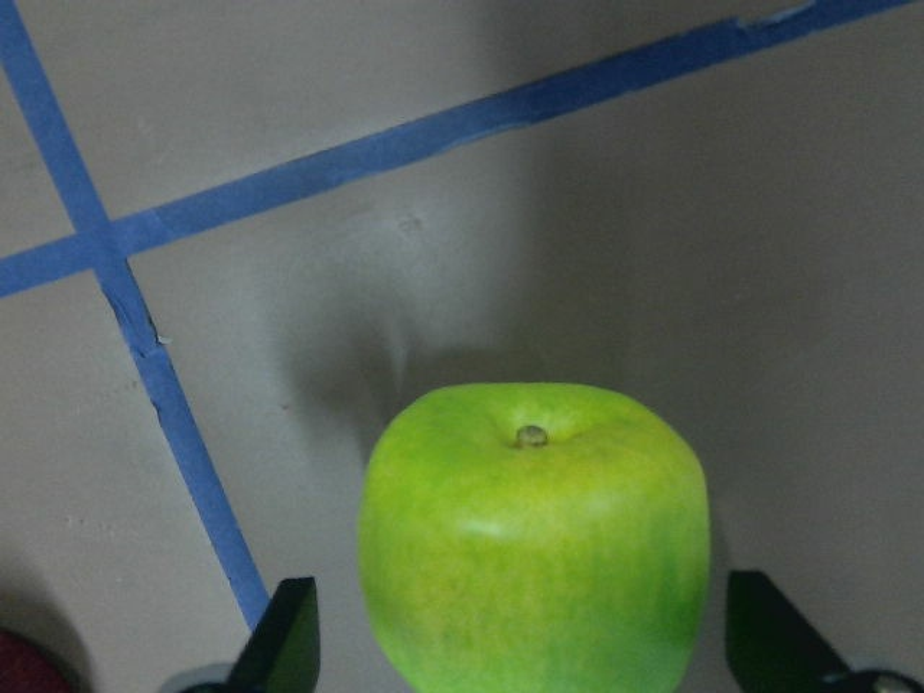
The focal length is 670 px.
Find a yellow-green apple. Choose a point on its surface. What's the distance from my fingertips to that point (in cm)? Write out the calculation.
Where the fingertips would meet: at (517, 589), depth ≈ 16.0 cm
Yellow-green apple: at (534, 534), depth ≈ 12.3 cm
Forward = object depth - fingertip depth = 12.3 - 16.0 = -3.7 cm
Right of the fingertips ≈ 0.0 cm
Down from the fingertips ≈ -2.3 cm
Straight-line distance = √(forward² + right² + down²) = √((-3.7)² + 0.0² + (-2.3)²) = 4.4 cm
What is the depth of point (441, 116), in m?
0.170
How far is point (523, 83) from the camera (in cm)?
16.8
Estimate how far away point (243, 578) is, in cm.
20.1
